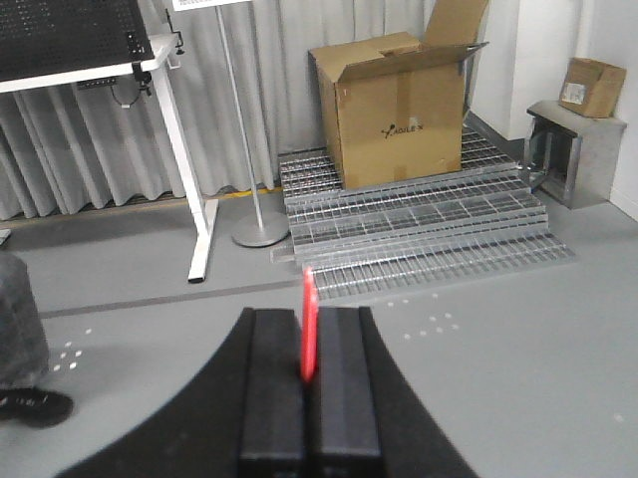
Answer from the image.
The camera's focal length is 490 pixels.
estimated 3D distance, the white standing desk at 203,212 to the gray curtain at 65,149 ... 0.811 m
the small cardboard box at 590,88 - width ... 0.207 m
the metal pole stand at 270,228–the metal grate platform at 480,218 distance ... 0.875 m
